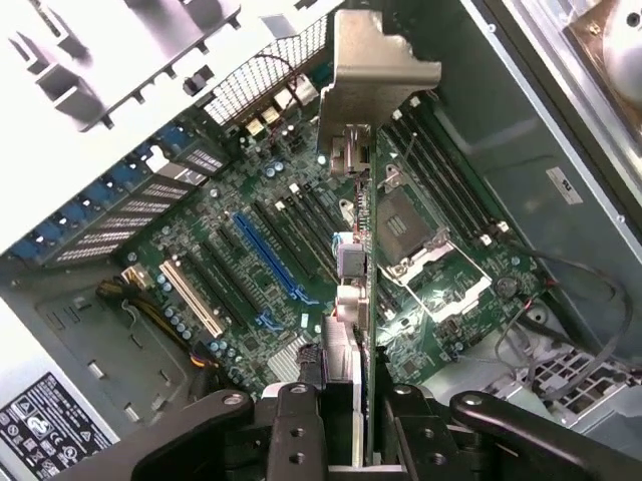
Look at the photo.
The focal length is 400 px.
- Can you tell me which is farther away, the surface at x=558, y=154 or the surface at x=64, y=55?
- the surface at x=64, y=55
- between the surface at x=567, y=66 and the surface at x=167, y=440 which is further from camera
- the surface at x=567, y=66
- How far back from the lens is the surface at x=432, y=332? [metres] Roughly is fine.
- approximately 0.39 m
- Estimate the distance that separates the surface at x=64, y=55 and the surface at x=630, y=116. [metres] Roughly is fine.
- approximately 0.57 m
- Given the surface at x=592, y=462 and the surface at x=630, y=116, return the one closer to the camera.
- the surface at x=592, y=462
